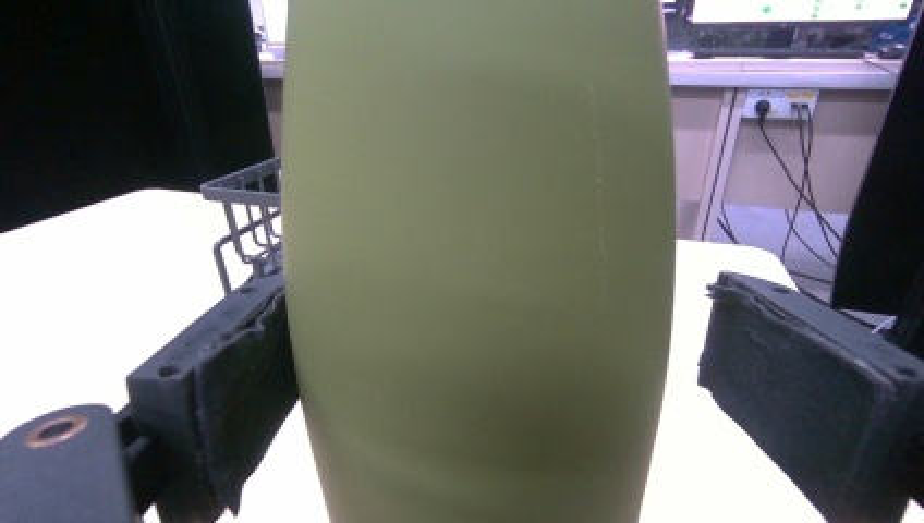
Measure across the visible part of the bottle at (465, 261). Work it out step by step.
Physical size ≈ 5.1 cm
Edges: (286, 261), (674, 261)
Size in the image = 674 − 286 = 388 px
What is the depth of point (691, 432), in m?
0.247
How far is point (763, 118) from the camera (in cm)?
132.4
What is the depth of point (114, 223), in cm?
54.9
